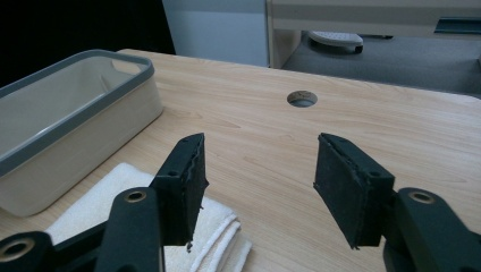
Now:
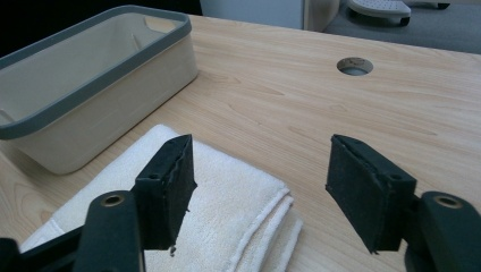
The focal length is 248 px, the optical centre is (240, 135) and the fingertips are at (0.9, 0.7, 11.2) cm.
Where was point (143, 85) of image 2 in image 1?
[109, 125]
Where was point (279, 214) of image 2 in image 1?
[227, 239]
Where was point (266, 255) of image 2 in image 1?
out of view
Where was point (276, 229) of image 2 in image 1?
[223, 252]
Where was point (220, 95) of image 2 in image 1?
[183, 130]
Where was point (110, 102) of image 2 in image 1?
[76, 144]
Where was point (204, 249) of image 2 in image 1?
out of view
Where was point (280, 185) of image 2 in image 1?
[228, 212]
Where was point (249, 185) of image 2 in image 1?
[200, 214]
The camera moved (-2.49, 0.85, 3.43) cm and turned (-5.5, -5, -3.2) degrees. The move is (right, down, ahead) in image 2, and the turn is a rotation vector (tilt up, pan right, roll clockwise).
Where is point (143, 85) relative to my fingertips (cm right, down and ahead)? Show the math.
Match in image 1: (109, 125)
Lens distortion: small, but the point shifts too little to triangulate reliably
Estimated depth ~ 31.3 cm
Right of the camera = (x - centre x) * depth / focal length = (143 - 240) * 31.3 / 248 = -12.2 cm
Down from the camera = (y - centre y) * depth / focal length = (85 - 135) * 31.3 / 248 = -6.3 cm
Offset = (right, down, depth) - fingertips = (-12.2, -6.3, 31.3) - (0.9, 0.7, 11.2) = (-13.1, -7.0, 20.1) cm
Would closing now pinch that exact spot? no
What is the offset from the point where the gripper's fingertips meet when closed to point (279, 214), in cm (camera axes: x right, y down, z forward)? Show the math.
Match in image 1: (227, 239)
Lens distortion: small
Corrected for the turn = (227, 239) rotated by (5.5, 5, 3.2) degrees = (244, 212)
Disparity in x = 244 - 279 = -35 px
Pixels from centre = 244 - 240 = 4 px
Depth = (focal length * move right - pixels from centre * move ahead) / disparity = (248 * (-2.49) - 4 * 3.43) / (-35) = (-617.52 - 13.72) / (-35) = -631.24 / (-35) = 18.0 cm
Right of the camera = (x - centre x) * depth / focal length = (279 - 240) * 18.0 / 248 = 2.8 cm
Down from the camera = (y - centre y) * depth / focal length = (214 - 135) * 18.0 / 248 = 5.7 cm
Offset = (right, down, depth) - fingertips = (2.8, 5.7, 18.0) - (0.9, 0.7, 11.2) = (1.9, 5.0, 6.8) cm
Would closing now pinch that exact spot? no
